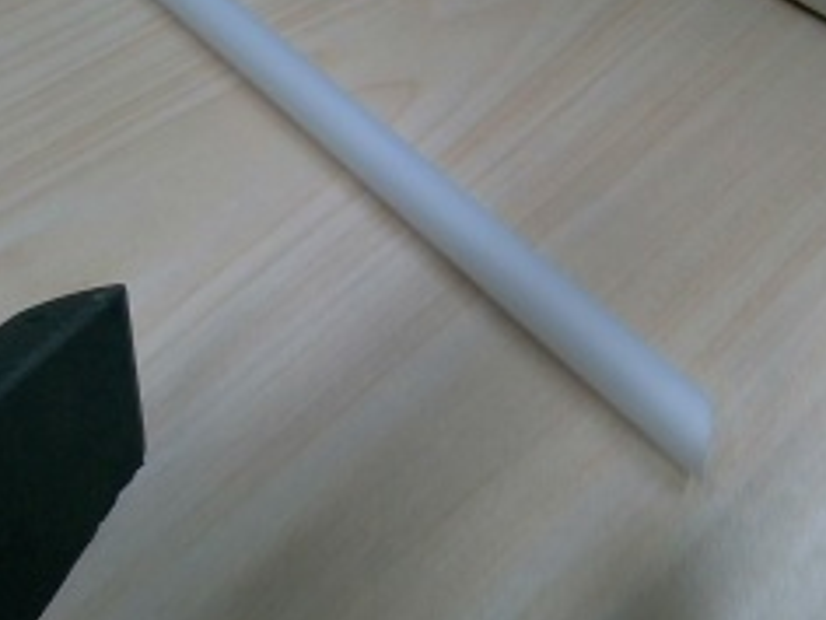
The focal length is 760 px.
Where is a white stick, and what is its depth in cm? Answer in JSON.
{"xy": [628, 373], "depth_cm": 13.0}
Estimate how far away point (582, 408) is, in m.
0.135
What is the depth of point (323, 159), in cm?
16.1
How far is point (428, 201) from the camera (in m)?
0.149
